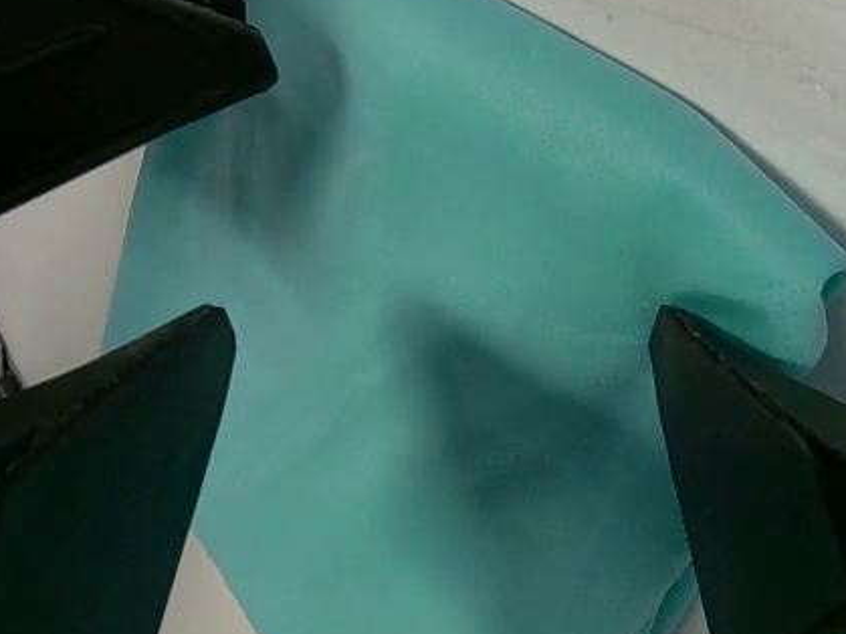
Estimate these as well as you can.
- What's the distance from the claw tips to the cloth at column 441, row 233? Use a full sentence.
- The fingertips are 4.0 cm from the cloth at column 441, row 233.
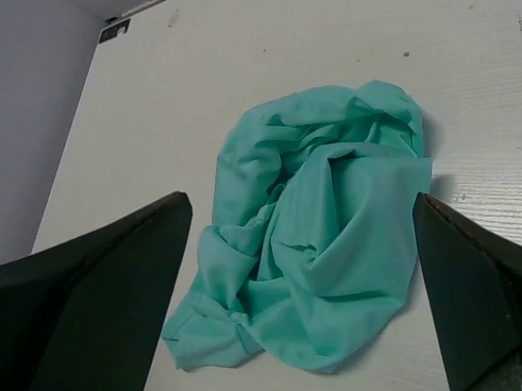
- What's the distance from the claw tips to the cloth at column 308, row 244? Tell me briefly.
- The fingertips are 19.2 cm from the cloth.
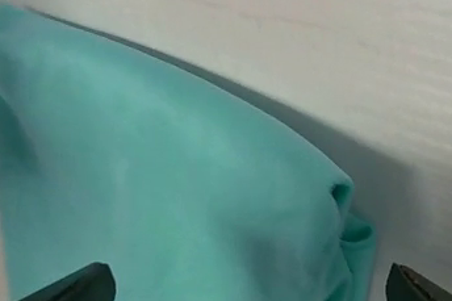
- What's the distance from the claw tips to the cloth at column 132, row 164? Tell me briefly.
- The fingertips are 10.4 cm from the cloth.
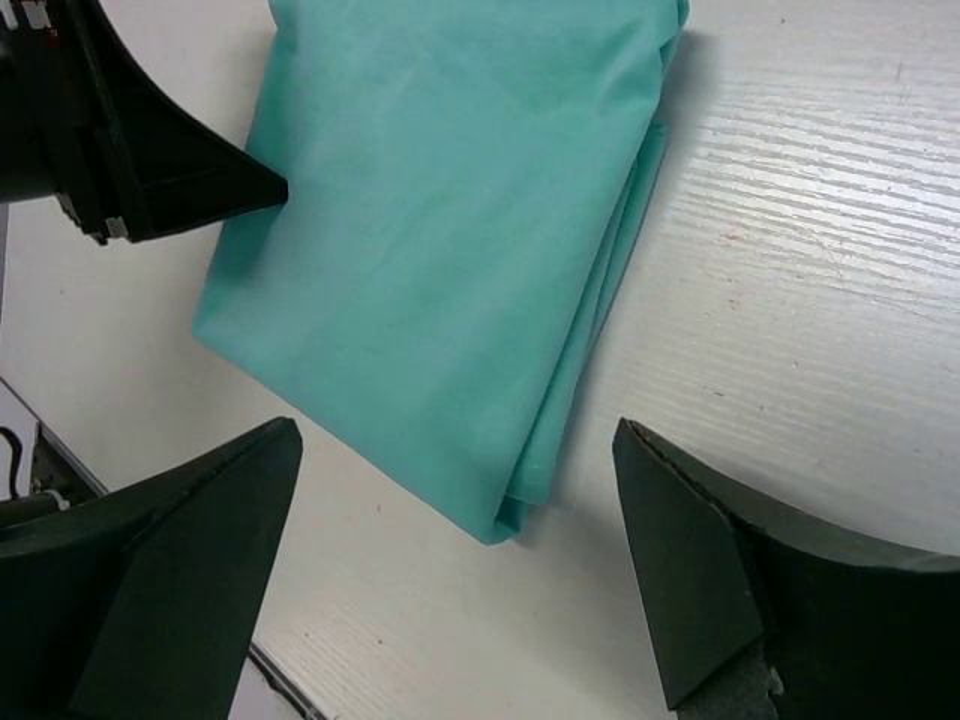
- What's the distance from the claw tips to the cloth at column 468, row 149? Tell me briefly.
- The fingertips are 13.9 cm from the cloth.
